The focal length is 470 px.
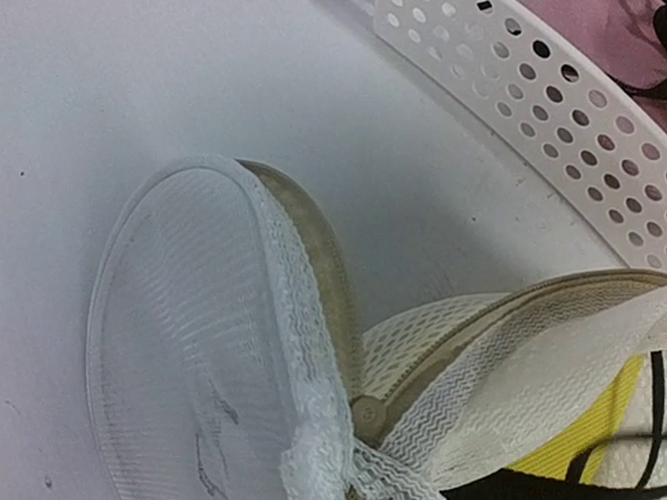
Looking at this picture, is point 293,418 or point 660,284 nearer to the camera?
point 293,418

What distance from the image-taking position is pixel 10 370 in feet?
0.591

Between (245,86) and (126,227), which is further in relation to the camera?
(245,86)

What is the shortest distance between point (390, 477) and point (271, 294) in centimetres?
3.7

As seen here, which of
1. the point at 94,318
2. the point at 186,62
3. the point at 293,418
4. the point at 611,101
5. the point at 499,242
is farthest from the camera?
the point at 186,62

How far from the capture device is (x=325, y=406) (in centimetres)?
7.0

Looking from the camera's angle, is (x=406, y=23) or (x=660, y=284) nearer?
(x=660, y=284)

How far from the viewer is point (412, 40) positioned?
223mm

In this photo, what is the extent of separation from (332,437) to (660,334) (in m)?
0.100

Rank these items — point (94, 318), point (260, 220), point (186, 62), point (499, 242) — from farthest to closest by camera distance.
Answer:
point (186, 62)
point (499, 242)
point (94, 318)
point (260, 220)

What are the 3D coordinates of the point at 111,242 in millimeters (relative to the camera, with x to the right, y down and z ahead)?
(-102, -4, 199)

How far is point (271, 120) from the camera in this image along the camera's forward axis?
22.4 cm

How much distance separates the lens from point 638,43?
22.5 cm

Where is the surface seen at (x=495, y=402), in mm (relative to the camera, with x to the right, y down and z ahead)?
(33, 30, 87)

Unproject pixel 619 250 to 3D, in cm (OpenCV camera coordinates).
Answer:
(14.4, -0.1, 20.6)

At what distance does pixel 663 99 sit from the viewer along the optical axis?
20.8 centimetres

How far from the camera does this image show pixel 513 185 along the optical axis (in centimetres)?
22.1

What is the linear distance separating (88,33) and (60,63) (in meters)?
0.026

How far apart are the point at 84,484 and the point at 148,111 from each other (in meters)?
0.184

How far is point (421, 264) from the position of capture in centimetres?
20.6

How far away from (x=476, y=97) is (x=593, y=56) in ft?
0.268

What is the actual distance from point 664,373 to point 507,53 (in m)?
0.144

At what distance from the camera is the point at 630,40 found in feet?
0.741
